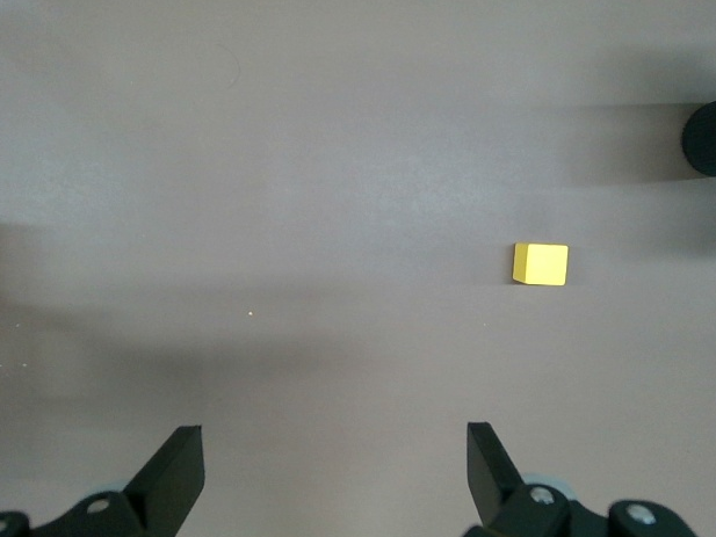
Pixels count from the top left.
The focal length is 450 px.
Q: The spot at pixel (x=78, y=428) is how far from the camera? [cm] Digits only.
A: 61.5
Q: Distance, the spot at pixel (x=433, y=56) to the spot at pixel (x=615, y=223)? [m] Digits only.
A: 0.322
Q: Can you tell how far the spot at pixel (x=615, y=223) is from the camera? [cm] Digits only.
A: 58.3
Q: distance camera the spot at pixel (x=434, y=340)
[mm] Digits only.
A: 599
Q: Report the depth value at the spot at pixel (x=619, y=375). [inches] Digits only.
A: 23.6
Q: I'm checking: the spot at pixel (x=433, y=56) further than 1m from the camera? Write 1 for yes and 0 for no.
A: 0
